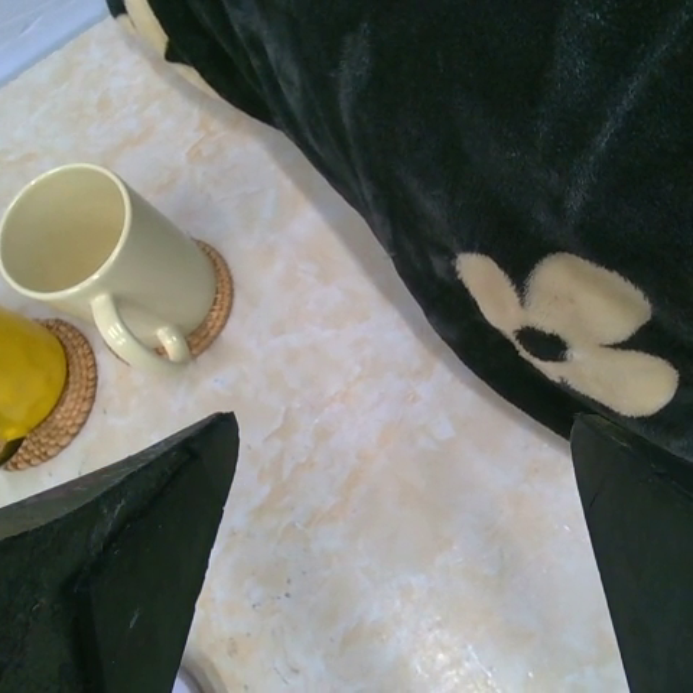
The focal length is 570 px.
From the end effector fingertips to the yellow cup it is 29.9 centimetres.
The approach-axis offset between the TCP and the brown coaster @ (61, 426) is 12.2 centimetres.
